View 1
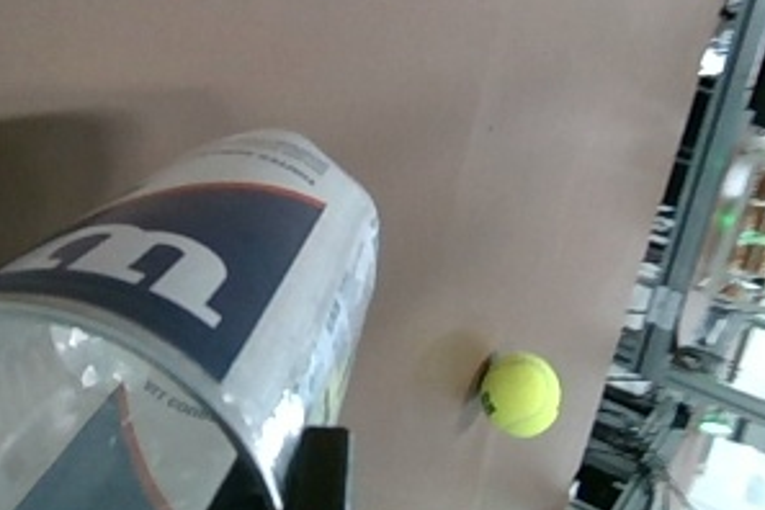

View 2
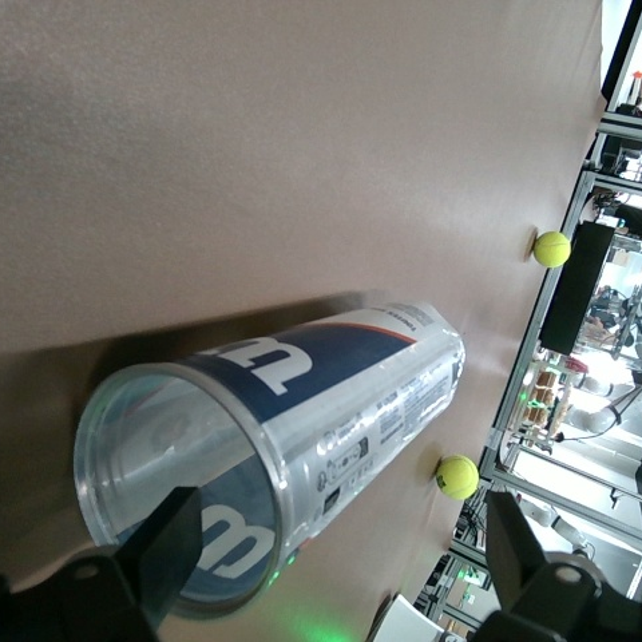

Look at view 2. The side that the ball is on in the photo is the right.
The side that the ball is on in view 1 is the right.
